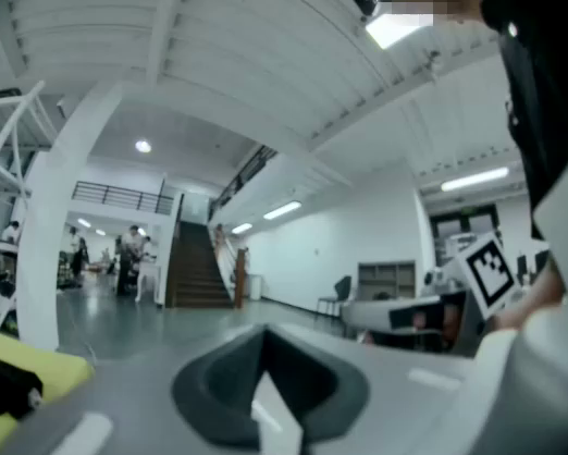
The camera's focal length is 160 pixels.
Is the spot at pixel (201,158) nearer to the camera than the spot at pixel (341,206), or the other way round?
The spot at pixel (341,206)
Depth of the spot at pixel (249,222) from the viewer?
5.75 m
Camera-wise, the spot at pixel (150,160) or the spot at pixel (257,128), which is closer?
The spot at pixel (257,128)
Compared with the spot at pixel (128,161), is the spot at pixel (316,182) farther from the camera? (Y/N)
N
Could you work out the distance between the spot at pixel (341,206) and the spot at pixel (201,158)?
6.30 m
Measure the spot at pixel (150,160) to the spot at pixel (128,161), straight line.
1.01 m
